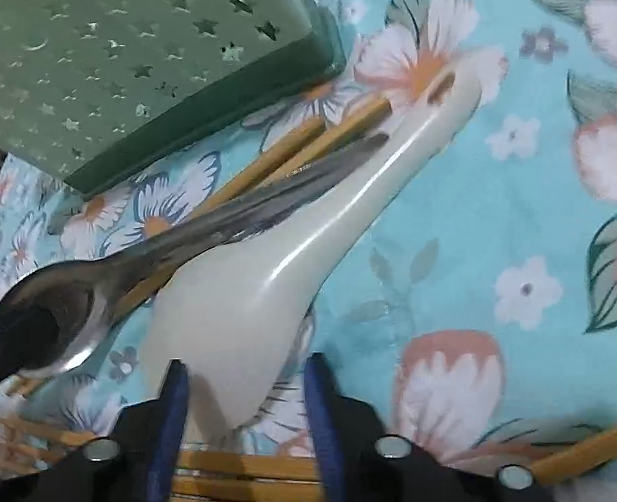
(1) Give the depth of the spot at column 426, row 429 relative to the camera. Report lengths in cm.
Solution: about 10 cm
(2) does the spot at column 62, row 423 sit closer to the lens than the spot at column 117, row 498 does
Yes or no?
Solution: no
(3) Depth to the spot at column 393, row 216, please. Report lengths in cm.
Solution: about 12 cm
